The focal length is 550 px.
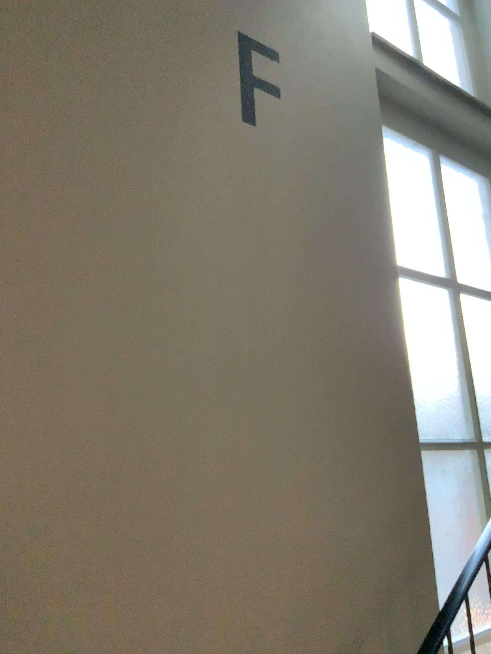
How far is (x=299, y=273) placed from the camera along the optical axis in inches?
79.1

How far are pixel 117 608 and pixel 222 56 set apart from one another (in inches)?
72.4

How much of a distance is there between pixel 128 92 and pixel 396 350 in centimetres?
140

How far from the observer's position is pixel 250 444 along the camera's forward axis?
5.59 feet

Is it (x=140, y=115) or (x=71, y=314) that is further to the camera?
(x=140, y=115)

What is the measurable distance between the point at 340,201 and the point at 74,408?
140cm

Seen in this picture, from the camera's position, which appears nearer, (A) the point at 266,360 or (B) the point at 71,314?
(B) the point at 71,314

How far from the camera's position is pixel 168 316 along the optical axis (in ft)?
5.36

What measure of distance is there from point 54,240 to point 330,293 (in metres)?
1.04

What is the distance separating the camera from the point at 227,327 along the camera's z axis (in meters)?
1.76

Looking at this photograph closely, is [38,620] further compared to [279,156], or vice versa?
[279,156]

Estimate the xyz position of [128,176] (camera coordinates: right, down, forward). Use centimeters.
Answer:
(-35, -43, 166)

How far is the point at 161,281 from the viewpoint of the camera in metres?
1.65

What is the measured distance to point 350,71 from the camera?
255 cm

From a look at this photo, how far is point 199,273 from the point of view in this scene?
5.72 ft

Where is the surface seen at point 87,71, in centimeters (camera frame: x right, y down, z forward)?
(-47, -75, 166)

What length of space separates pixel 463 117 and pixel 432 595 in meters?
2.67

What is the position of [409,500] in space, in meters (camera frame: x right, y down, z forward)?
(0.63, 0.69, 2.10)

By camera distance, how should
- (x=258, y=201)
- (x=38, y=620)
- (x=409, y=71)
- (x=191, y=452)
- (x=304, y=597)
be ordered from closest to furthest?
(x=38, y=620) < (x=191, y=452) < (x=304, y=597) < (x=258, y=201) < (x=409, y=71)

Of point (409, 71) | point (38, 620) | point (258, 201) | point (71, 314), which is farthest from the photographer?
point (409, 71)

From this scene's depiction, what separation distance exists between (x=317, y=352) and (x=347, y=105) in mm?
1210

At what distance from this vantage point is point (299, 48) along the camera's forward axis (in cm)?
235

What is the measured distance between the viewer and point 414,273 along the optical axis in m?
2.95
